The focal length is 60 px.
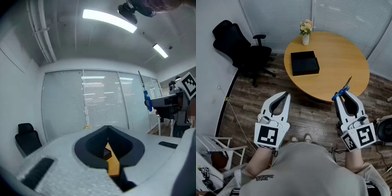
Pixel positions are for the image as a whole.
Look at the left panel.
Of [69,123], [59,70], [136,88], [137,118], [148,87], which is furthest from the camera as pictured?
[148,87]

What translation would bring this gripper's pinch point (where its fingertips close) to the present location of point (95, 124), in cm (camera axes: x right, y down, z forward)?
(-9.5, 57.1, 120.7)

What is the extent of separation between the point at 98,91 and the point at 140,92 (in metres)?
1.66

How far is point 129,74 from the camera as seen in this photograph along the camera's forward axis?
1.90 meters

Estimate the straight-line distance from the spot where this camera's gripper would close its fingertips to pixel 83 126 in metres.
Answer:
1.35

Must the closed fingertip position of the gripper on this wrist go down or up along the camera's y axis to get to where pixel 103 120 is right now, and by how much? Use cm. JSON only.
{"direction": "down", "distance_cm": 50.3}

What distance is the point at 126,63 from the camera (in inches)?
78.81

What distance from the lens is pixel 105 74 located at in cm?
165.4

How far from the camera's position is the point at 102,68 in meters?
1.68

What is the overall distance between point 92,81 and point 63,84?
740mm

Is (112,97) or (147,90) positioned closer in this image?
(112,97)

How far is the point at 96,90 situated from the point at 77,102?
552 millimetres

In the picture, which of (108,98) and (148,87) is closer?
(108,98)

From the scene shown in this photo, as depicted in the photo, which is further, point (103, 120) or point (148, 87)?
point (148, 87)

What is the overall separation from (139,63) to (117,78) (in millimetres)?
1940

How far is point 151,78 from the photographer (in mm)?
2295

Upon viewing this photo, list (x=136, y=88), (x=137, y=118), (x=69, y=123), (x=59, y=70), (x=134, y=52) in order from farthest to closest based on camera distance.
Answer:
(x=134, y=52) > (x=136, y=88) > (x=137, y=118) > (x=59, y=70) > (x=69, y=123)

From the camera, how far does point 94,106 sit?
1402 millimetres

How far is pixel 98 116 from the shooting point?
4.481 feet

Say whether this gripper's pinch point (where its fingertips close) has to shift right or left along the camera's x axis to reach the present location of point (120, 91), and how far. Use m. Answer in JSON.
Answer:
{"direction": "right", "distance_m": 0.646}

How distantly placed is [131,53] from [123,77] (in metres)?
1.90

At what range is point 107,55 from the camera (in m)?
1.85

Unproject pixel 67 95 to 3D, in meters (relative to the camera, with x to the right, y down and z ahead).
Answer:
(-0.720, -0.067, 1.335)

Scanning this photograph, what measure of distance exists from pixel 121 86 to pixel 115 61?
1061 millimetres

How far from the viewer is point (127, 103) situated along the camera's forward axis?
63.18 inches

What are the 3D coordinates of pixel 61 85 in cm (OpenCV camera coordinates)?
(-92.1, -31.4, 134.5)

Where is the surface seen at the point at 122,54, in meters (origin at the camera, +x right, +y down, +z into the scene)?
(1.040, -1.943, 2.061)
